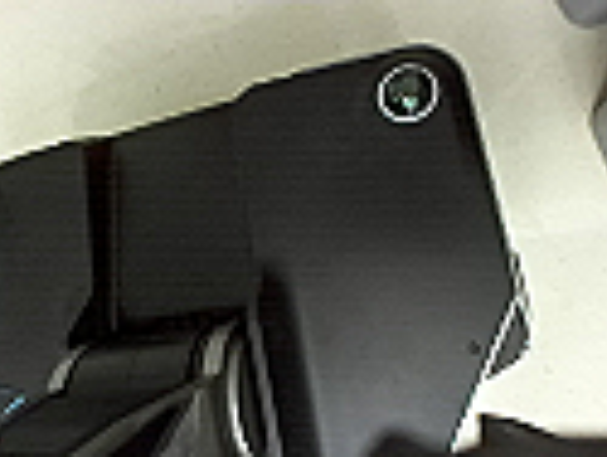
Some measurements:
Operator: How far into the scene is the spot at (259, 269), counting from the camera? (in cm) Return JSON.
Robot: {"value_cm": 42.1}
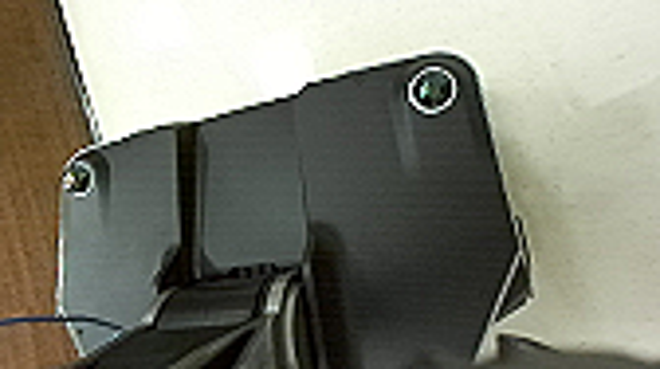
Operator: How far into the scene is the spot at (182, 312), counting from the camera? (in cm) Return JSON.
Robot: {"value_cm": 36.7}
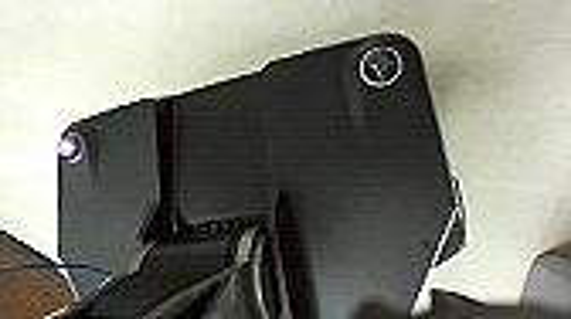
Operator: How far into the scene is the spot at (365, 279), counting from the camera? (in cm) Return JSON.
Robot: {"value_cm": 38.8}
